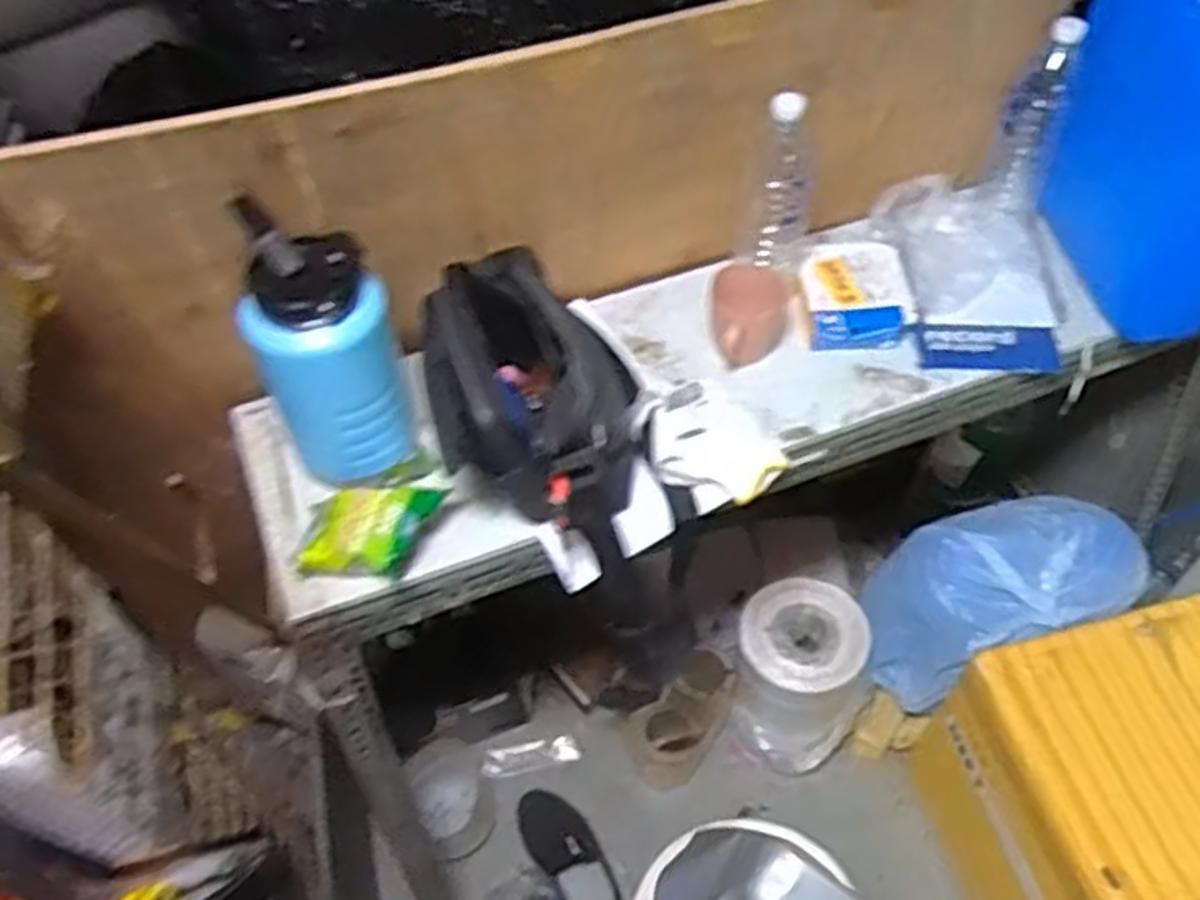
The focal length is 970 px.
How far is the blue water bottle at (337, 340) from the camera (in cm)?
91.1
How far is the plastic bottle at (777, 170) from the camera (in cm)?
106.6
